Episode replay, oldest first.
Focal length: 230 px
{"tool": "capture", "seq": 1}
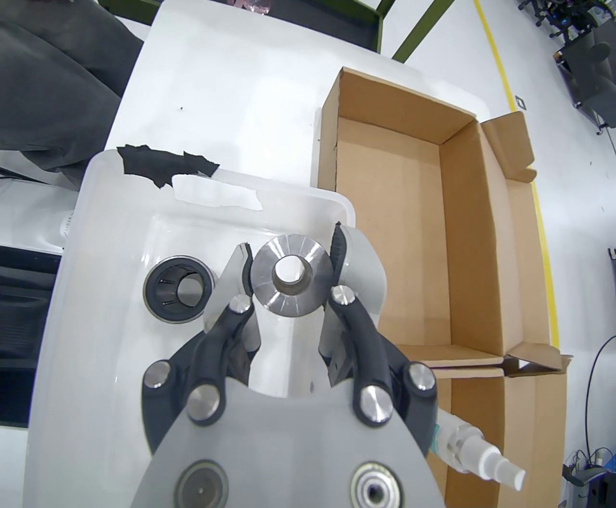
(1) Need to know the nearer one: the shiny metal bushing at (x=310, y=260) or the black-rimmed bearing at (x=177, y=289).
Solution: The shiny metal bushing.
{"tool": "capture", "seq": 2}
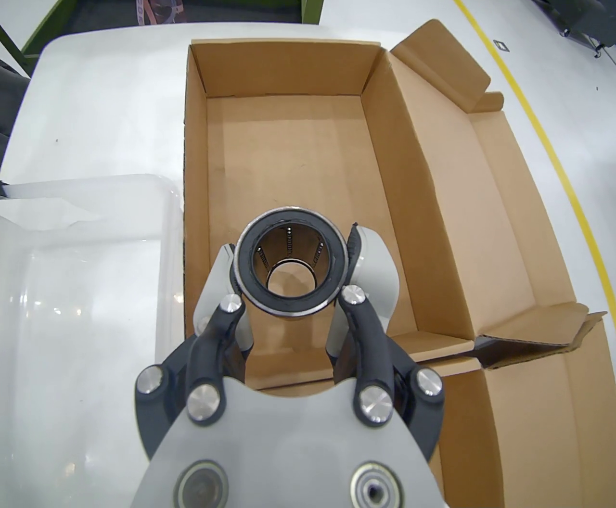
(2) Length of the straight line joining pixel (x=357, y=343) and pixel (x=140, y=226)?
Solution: About 21.4 centimeters.
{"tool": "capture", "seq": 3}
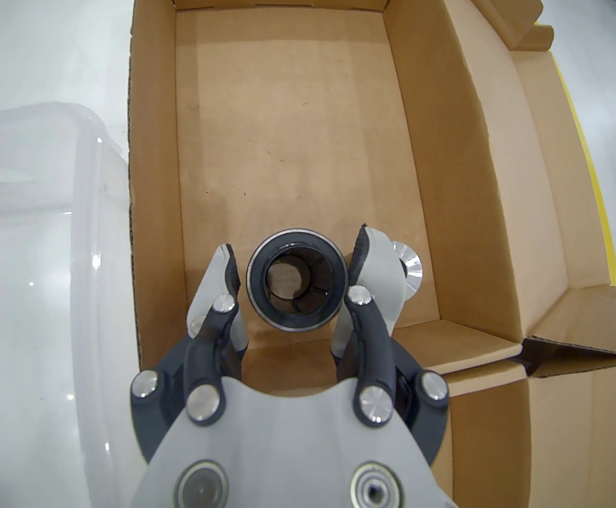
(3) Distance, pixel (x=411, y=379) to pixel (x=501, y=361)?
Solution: About 10.9 centimeters.
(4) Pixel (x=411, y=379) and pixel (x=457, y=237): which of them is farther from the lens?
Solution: Pixel (x=457, y=237).
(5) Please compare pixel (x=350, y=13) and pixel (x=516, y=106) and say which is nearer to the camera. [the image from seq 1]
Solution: Pixel (x=350, y=13).
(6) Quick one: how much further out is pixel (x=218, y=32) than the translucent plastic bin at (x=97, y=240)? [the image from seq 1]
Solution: About 14.3 centimeters.
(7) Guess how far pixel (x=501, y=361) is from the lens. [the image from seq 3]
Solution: About 12.9 centimeters.
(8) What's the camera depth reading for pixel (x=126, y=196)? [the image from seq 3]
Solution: About 11.3 centimeters.
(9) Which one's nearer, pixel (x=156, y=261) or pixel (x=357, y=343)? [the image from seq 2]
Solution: Pixel (x=357, y=343).
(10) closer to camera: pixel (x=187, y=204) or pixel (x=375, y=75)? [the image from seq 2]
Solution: Pixel (x=187, y=204).
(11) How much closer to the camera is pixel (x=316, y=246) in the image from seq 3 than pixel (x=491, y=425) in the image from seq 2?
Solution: 3.9 centimeters.
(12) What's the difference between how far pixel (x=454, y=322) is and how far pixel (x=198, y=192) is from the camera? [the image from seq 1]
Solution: About 10.3 centimeters.
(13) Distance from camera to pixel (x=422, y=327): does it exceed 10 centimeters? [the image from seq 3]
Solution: Yes.
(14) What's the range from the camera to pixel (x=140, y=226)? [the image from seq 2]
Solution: About 20.5 centimeters.
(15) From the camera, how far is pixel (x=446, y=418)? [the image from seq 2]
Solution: About 19.6 centimeters.
